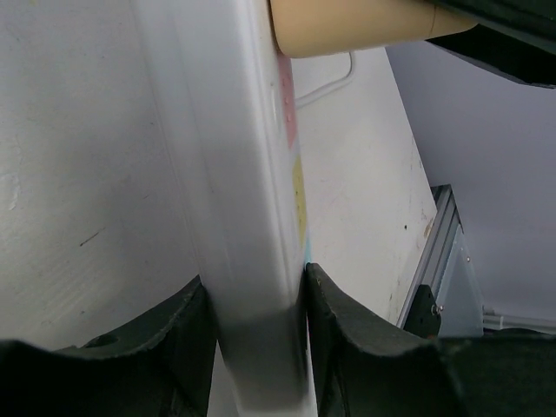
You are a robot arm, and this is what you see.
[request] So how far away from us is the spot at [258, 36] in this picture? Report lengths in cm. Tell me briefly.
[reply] Along the camera's viewing axis, the spot at [258, 36] is 8.3 cm out.
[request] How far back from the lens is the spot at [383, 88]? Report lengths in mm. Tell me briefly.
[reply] The range from the camera to the spot at [383, 88] is 399 mm.
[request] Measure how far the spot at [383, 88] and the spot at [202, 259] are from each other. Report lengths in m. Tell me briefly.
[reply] From the spot at [383, 88] to the spot at [202, 259] it is 0.367 m.
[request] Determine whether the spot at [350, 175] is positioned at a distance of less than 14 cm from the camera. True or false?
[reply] False.
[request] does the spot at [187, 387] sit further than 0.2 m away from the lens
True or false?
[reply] False.
